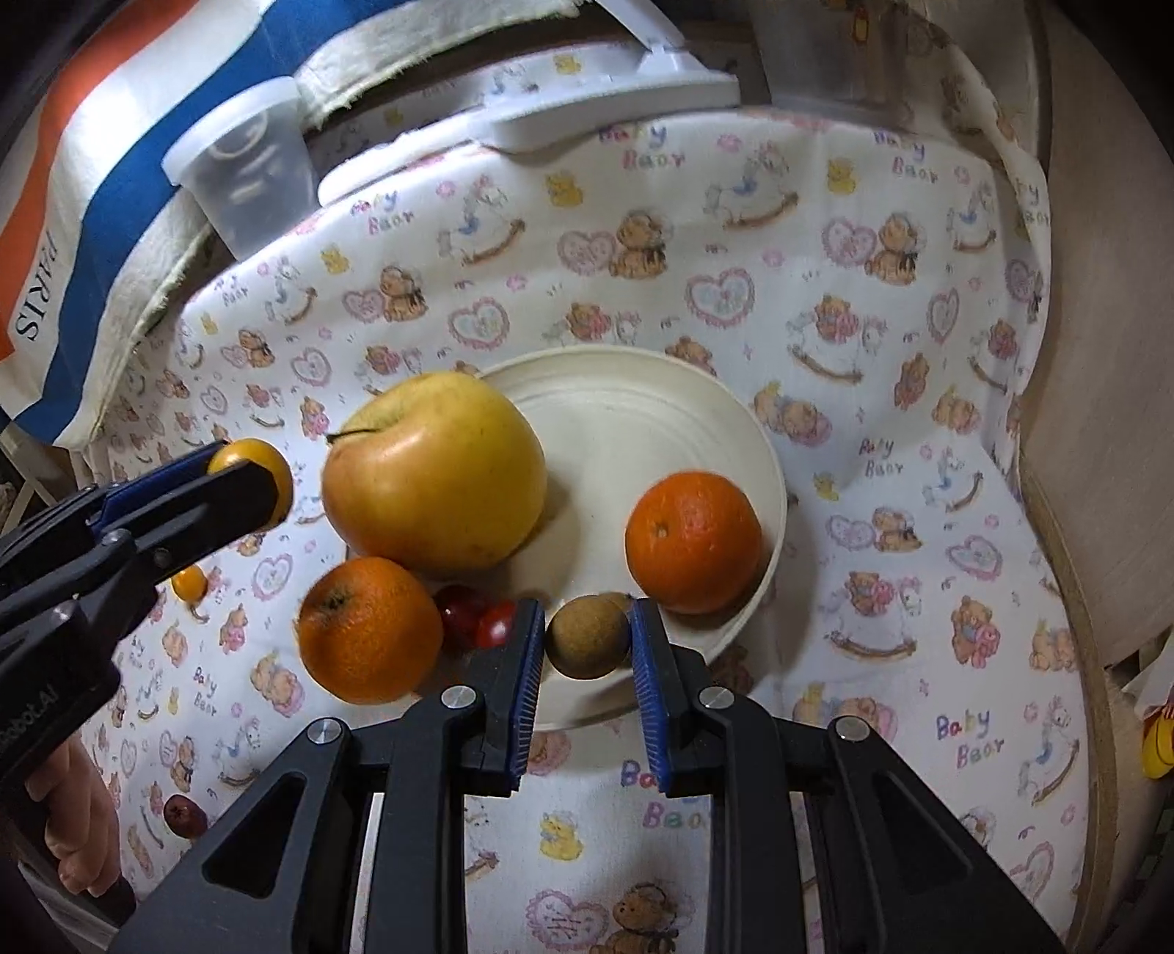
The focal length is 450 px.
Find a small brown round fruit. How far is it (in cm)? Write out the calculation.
Position in the image: (587, 636)
Edge pixels: (585, 679), (590, 594)
Apparent size = √((590 - 585)² + (679 - 594)²) = 85 px
True size ≈ 2.3 cm
Distance = focal length · true size / apparent size = 450 · 2.3 / 85 = 12.2 cm
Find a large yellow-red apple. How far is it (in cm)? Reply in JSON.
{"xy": [435, 470], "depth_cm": 14.0}
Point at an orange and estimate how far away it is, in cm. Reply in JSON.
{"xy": [692, 541], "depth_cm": 14.0}
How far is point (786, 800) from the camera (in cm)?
5.2
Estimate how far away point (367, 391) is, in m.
0.275
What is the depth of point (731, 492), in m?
0.145
